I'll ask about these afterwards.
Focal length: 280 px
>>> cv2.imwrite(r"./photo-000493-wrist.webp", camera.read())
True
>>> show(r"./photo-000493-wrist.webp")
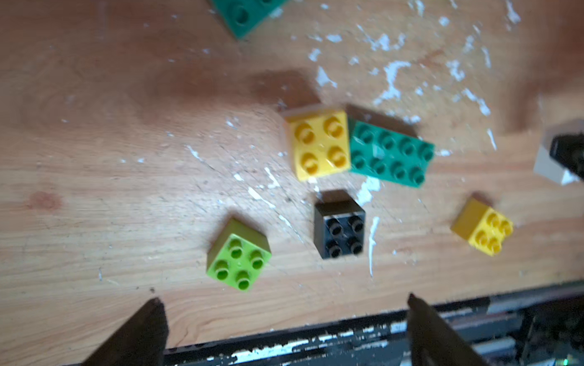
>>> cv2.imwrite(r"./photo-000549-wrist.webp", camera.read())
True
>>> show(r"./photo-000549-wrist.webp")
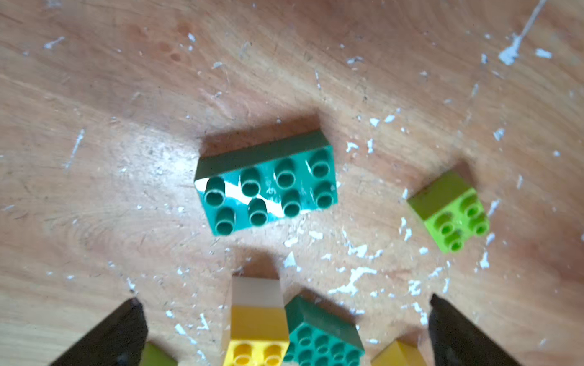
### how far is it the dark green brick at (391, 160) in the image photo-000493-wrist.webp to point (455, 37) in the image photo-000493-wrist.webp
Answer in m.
0.095

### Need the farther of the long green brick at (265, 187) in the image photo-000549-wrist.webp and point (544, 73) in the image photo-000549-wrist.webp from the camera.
point (544, 73) in the image photo-000549-wrist.webp

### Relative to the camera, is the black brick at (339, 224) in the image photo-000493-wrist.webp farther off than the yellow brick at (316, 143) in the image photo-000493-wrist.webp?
Yep.

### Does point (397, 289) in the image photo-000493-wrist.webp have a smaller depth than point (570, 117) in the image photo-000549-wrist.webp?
Nope.

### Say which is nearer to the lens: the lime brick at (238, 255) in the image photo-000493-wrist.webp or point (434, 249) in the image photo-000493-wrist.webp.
lime brick at (238, 255) in the image photo-000493-wrist.webp

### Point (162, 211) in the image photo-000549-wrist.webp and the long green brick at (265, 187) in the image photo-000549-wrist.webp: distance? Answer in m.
0.060

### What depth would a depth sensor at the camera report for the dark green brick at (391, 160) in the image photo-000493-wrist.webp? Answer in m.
0.193

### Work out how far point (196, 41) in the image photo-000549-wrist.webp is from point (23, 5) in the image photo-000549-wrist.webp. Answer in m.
0.062

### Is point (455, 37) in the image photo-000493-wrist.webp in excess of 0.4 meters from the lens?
Nope.

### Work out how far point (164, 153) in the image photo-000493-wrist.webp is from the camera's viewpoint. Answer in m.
0.172

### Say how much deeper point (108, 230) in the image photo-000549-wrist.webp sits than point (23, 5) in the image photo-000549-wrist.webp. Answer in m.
0.054

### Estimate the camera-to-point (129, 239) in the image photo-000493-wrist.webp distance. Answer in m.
0.185

